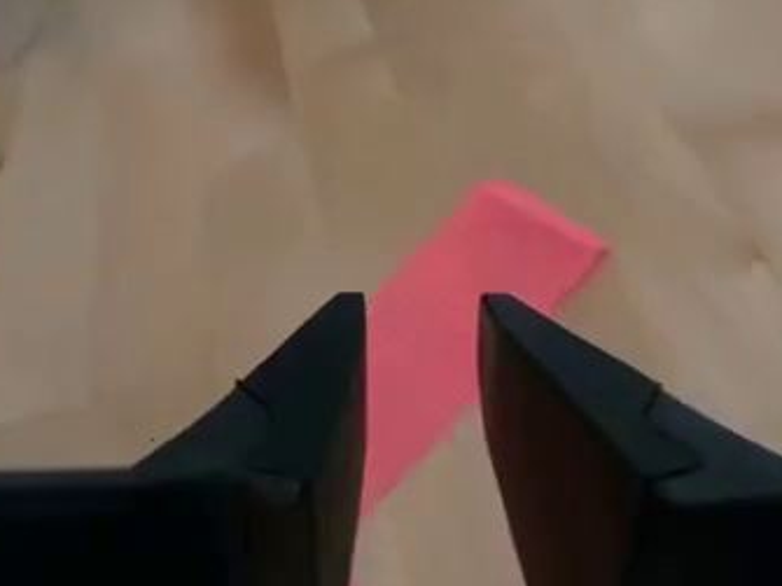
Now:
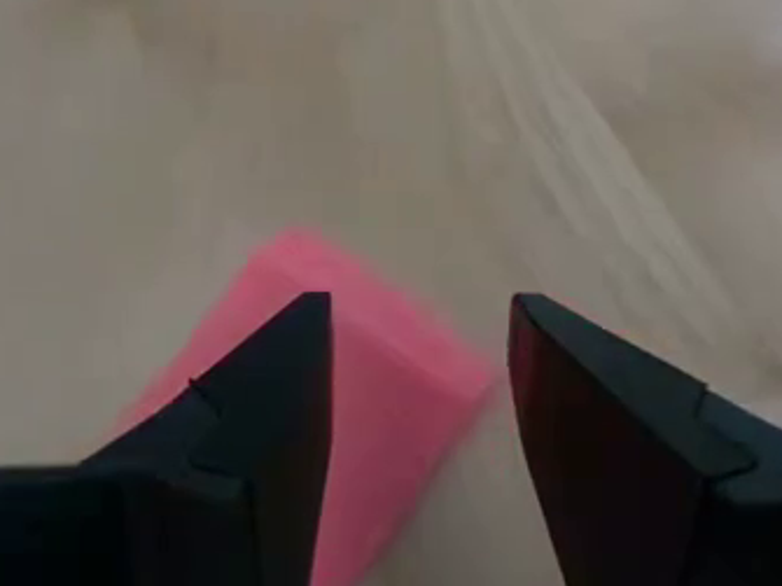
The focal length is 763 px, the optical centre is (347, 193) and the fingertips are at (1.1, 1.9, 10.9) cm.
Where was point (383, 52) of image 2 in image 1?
[544, 94]
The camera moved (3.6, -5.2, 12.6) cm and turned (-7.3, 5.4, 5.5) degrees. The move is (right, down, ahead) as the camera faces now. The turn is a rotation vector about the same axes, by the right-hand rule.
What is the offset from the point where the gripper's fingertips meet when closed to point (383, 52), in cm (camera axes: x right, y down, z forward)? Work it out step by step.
Match in image 1: (544, 94)
Lens distortion: small
With the camera's turn undone = (544, 94) rotated by (7.3, -5.4, -5.5) degrees = (458, -19)
Parallax in x = 458 - 383 = 75 px
Pixels from centre = 458 - 347 = 111 px
Depth = (focal length * move right - pixels from centre * move ahead) / parallax = (763 * 3.6 - 111 * 12.6) / 75 = (2746.8 - 1398.6) / 75 = 1348.2 / 75 = 18.0 cm
Right of the camera = (x - centre x) * depth / focal length = (383 - 347) * 18.0 / 763 = 0.8 cm
Down from the camera = (y - centre y) * depth / focal length = (52 - 193) * 18.0 / 763 = -3.3 cm
From the fingertips = (right, down, depth) - fingertips = (0.8, -3.3, 18.0) - (1.1, 1.9, 10.9) = (-0.3, -5.2, 7.1) cm
Between the fingers? no
